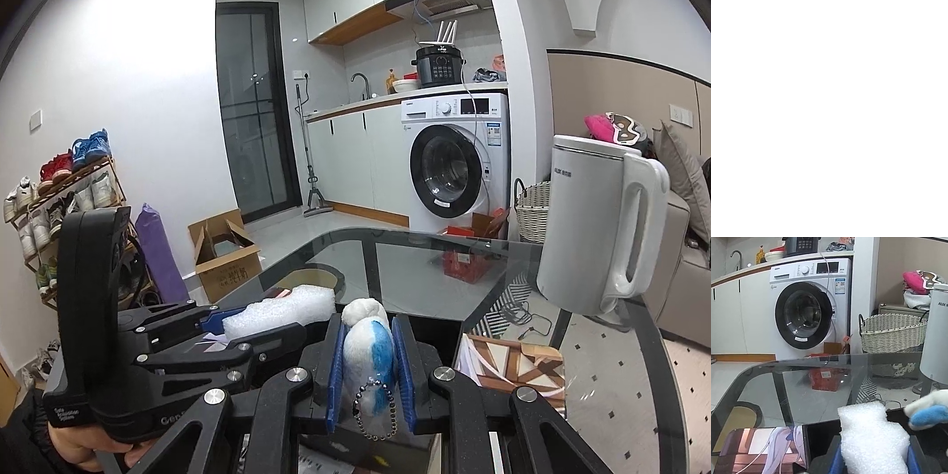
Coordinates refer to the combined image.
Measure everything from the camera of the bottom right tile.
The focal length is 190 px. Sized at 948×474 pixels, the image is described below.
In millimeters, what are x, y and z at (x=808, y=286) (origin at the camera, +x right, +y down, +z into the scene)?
(-156, -459, 1214)

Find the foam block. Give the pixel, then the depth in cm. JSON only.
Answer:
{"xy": [877, 455], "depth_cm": 8.9}

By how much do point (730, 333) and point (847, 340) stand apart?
1.282 metres

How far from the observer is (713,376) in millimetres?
1655

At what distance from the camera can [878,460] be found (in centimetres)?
8.5

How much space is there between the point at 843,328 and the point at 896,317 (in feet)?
1.260

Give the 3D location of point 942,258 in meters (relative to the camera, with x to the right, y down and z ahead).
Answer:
(0.958, -0.978, 1.388)

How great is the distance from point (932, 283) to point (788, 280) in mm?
1106

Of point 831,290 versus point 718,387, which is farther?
point 718,387

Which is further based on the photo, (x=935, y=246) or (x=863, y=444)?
(x=935, y=246)

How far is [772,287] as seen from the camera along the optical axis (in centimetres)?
136.0

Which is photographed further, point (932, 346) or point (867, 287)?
point (867, 287)

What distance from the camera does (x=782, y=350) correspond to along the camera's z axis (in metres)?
1.567

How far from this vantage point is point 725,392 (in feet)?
1.335

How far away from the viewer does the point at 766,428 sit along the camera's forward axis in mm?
278

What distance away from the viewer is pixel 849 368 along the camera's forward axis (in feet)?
1.573

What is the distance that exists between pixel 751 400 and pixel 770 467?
20.6cm

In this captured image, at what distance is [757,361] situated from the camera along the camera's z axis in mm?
1791
